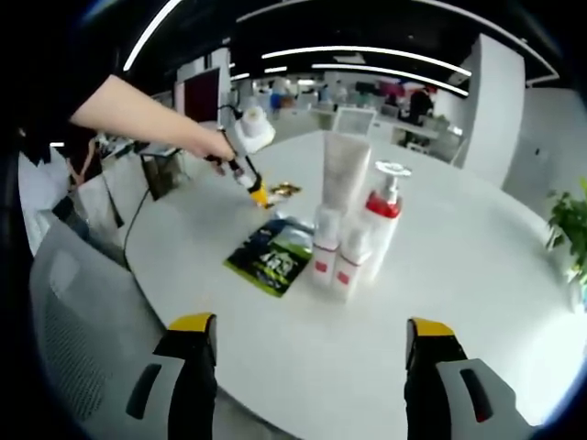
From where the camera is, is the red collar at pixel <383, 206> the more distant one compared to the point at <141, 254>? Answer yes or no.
No.

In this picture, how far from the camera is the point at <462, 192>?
It's 53 centimetres away.

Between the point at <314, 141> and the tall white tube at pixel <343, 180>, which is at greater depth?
The point at <314, 141>.

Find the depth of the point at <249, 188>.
Maybe 36 centimetres.

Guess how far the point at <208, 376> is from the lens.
It's roughly 6 centimetres from the lens.

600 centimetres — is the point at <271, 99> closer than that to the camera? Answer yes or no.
Yes.

